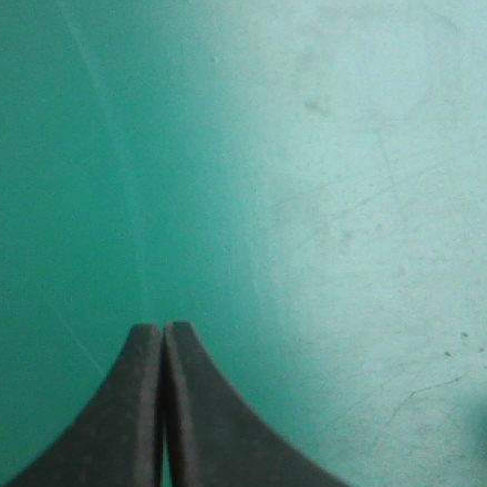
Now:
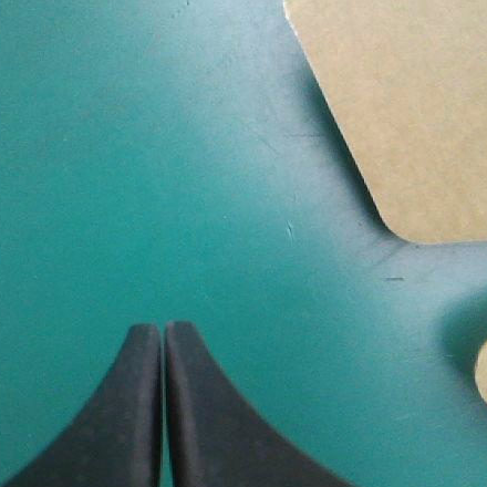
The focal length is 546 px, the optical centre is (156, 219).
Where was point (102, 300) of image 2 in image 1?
out of view
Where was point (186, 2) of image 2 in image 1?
[454, 381]
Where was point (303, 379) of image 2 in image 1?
out of view
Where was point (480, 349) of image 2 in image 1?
out of view
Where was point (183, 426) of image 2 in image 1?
on the gripper
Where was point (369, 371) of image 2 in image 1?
out of view
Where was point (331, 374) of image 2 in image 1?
out of view
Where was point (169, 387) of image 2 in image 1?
on the gripper
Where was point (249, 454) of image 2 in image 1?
on the gripper
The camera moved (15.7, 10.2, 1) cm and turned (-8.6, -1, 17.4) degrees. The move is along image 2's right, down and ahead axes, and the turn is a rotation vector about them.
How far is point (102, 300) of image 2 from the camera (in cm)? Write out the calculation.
In image 1: out of view, so can't triangulate
Depth by eye ≈ 29.4 cm
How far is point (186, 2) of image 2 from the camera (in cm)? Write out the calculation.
In image 1: (454, 381)
Lens distortion: small
With the camera's turn undone = (454, 381) rotated by (8.6, 1, -17.4) degrees = (483, 202)
Parallax in x = 483 - 186 = 297 px
Pixels from centre = 483 - 156 = 327 px
Depth = (focal length × move right - pixels from centre × move ahead) / parallax = (546 × 15.7 - 327 × 1) / 297 = (8572.2 - 327) / 297 = 8245.2 / 297 = 27.8 cm
